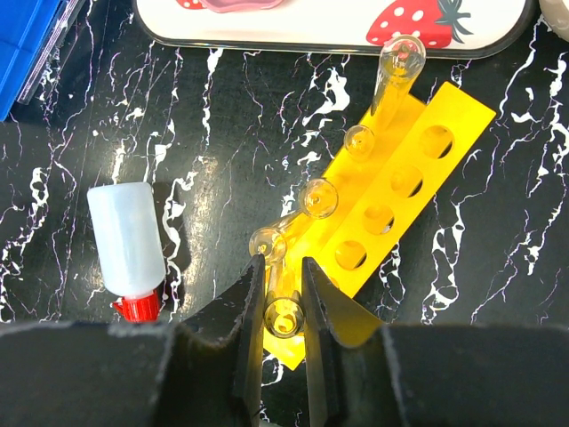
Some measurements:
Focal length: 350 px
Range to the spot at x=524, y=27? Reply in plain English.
The depth of the spot at x=524, y=27 is 0.279 meters.
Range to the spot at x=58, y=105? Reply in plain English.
The depth of the spot at x=58, y=105 is 0.380 meters.
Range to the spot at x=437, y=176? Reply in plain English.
The depth of the spot at x=437, y=176 is 0.231 meters.
